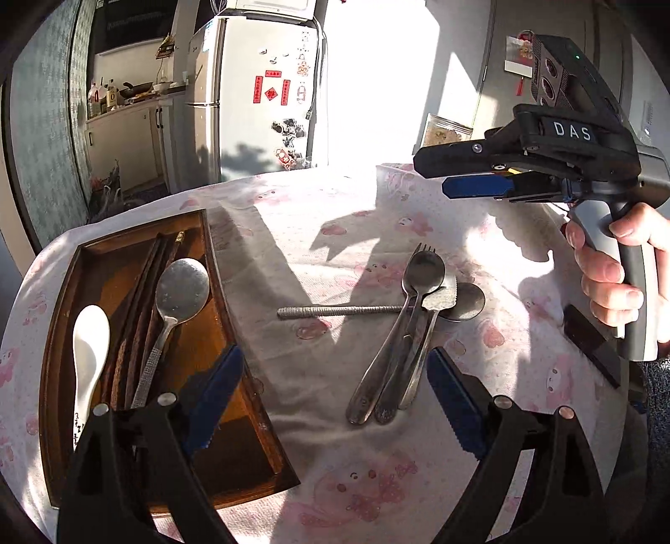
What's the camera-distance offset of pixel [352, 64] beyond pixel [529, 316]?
458 mm
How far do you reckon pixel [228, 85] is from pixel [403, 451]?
897 mm
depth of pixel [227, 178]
783 mm
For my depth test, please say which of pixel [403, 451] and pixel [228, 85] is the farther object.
Pixel [228, 85]
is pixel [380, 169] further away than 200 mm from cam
Yes
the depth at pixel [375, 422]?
143 mm
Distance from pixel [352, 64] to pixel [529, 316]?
944 mm
